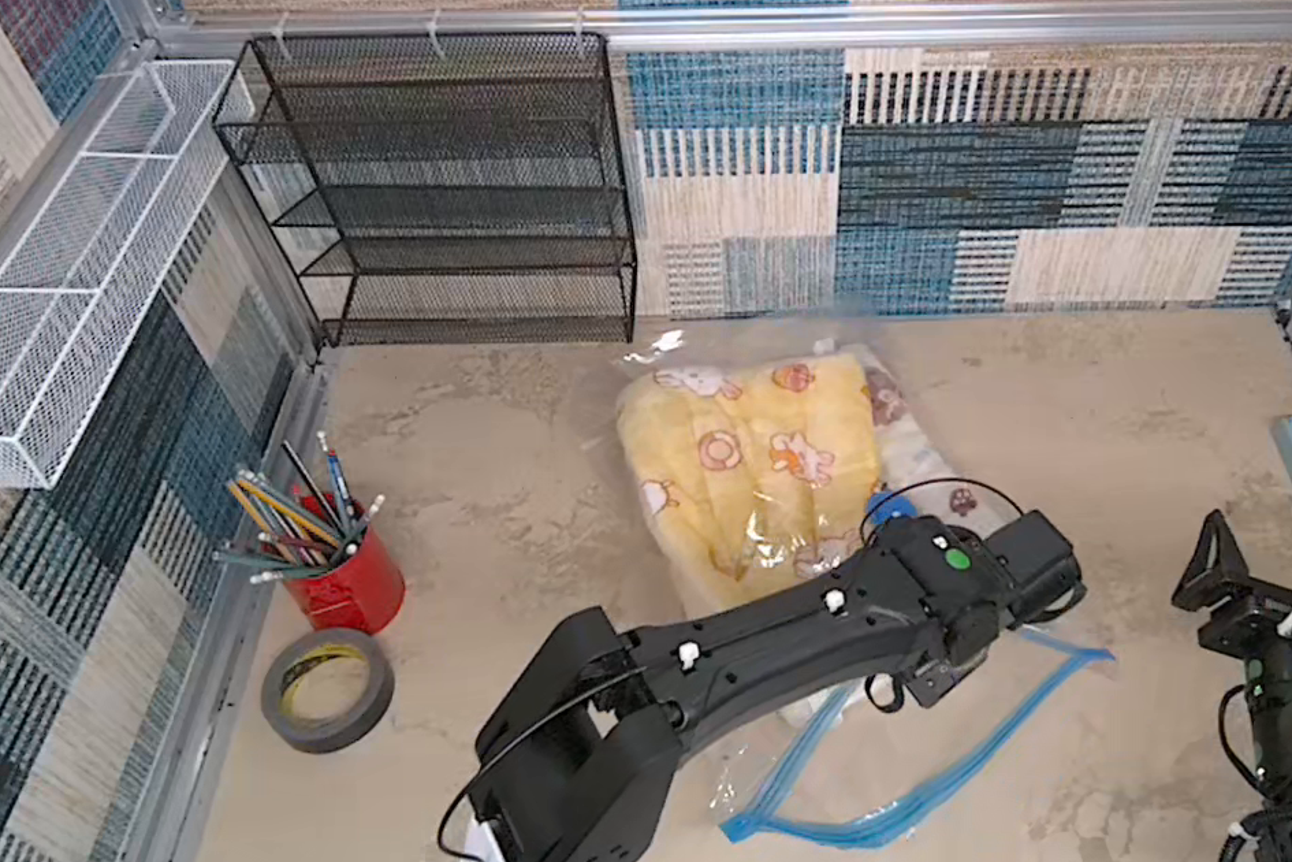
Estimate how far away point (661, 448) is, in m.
1.006
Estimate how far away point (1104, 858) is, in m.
0.849
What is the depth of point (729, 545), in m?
0.951
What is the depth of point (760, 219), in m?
1.163
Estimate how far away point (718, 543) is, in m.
0.940
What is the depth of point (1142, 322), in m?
1.242
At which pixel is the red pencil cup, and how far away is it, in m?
(375, 591), 0.965 m
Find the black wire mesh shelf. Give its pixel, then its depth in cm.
(408, 179), 110.7 cm
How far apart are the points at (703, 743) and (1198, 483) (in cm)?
78.5
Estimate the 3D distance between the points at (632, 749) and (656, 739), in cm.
1.2
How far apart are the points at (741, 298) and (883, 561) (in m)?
0.682
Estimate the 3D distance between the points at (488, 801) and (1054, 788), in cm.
52.8
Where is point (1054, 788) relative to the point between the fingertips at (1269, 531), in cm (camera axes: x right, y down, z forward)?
-14.5, 22.6, 7.6
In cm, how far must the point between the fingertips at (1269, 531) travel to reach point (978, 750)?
29.0
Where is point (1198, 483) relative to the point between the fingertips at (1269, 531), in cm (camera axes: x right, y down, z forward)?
7.3, -2.0, 30.7
